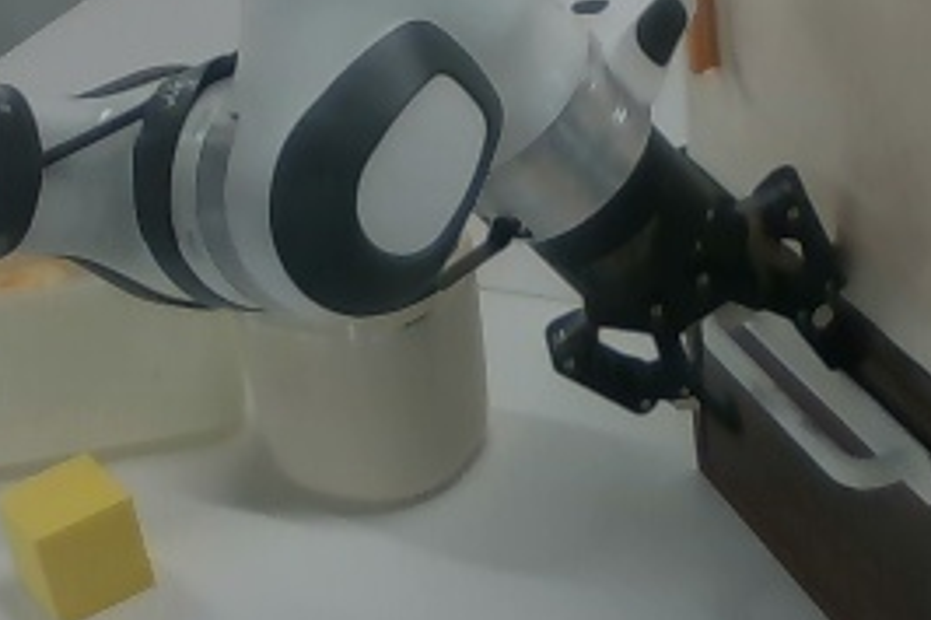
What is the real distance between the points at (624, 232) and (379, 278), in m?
0.147
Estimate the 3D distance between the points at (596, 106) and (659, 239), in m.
0.073
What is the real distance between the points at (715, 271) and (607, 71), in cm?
11.9
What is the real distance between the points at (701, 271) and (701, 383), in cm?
8.1
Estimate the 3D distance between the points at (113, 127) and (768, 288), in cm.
30.2
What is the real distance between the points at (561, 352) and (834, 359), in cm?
13.1
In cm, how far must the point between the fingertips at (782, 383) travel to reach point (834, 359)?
3.2
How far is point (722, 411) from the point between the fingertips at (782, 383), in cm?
3.3
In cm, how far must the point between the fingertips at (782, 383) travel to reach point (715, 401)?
3.6
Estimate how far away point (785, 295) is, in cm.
95.7
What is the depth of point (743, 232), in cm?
93.0
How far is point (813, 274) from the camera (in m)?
0.950
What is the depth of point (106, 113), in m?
0.840
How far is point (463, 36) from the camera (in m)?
0.803
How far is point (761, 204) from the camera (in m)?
0.930
